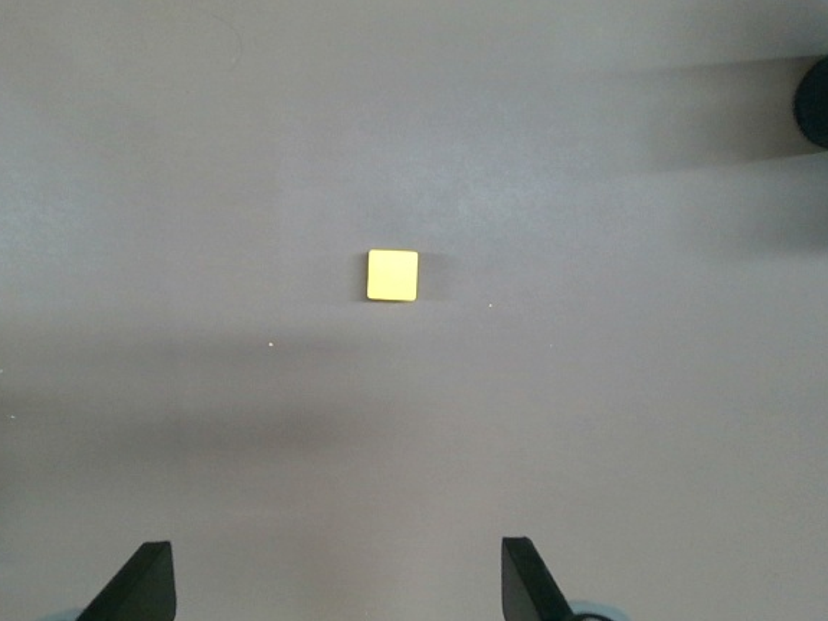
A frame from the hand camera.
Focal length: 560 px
[request] What forward distance along the approach axis separates the fingertips from the block seen at (392, 274)?
A. 74.7 centimeters
B. 41.2 centimeters
C. 12.5 centimeters
D. 22.7 centimeters
[reply] B
[request] Should you shift left or right to be lined up with the block seen at (392, 274)?
A. right
B. left
[reply] A
